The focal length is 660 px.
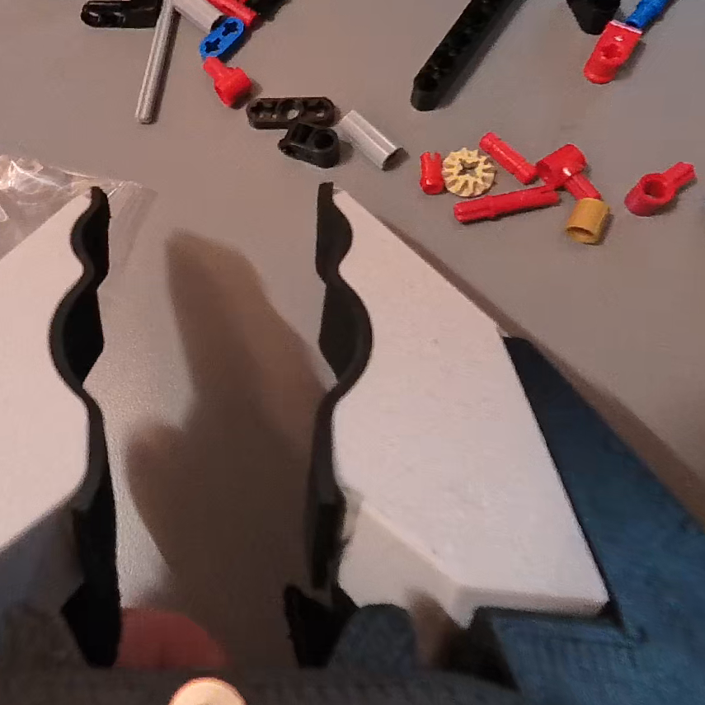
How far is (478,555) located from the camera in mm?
72

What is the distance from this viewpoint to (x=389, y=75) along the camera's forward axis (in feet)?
0.585

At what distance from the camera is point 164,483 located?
15.3cm

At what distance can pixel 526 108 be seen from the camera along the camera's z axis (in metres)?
0.177

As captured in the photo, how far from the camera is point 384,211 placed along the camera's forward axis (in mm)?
170

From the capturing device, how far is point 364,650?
6.2cm

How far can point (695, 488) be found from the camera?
0.522ft
